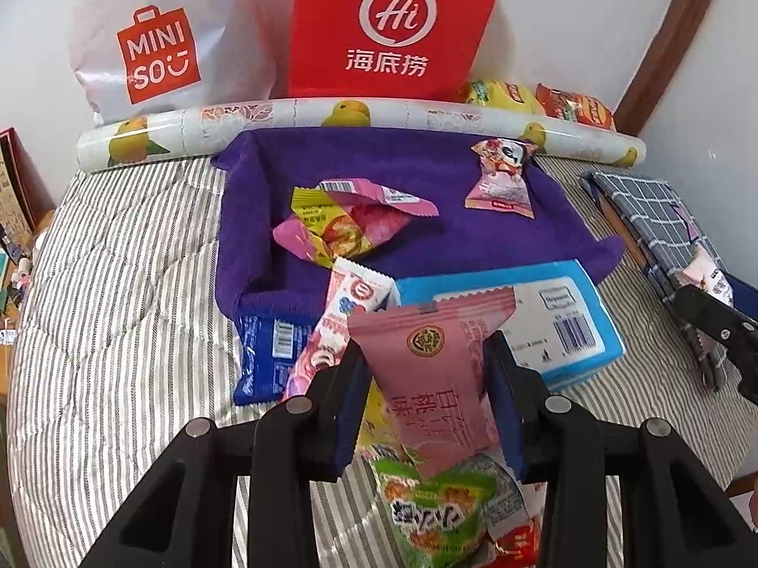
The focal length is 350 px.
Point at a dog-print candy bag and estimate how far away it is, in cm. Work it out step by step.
Pixel: (500, 182)
Edges: (499, 211), (508, 139)
Apparent span = √((508 − 499)² + (211 − 139)²) = 73 px
Physical span ≈ 7.8 cm
Distance = focal length × physical span / apparent span = 350 × 7.8 / 73 = 37.4 cm
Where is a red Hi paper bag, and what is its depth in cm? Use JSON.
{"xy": [394, 8], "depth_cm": 30.2}
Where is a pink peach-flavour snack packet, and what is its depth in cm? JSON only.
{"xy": [439, 379], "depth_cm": 10.6}
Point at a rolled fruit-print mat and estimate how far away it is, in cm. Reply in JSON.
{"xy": [343, 121], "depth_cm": 33.7}
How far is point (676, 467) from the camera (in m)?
0.048
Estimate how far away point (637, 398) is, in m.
0.257
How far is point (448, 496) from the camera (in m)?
0.142
